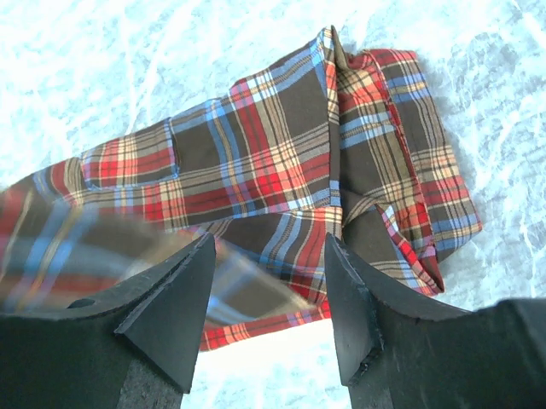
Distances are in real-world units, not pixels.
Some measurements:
As the crow flies, pixel column 186, row 264 to pixel column 352, row 100 is 22 cm.
In this image, the depth of pixel column 75, row 147 is roughly 39 cm.
Pixel column 212, row 89 has a depth from the camera of 34 cm.
From the viewpoint of this photo, pixel column 352, row 100 is 28 cm away.
Pixel column 519, row 198 lies at roughly 26 cm from the camera.
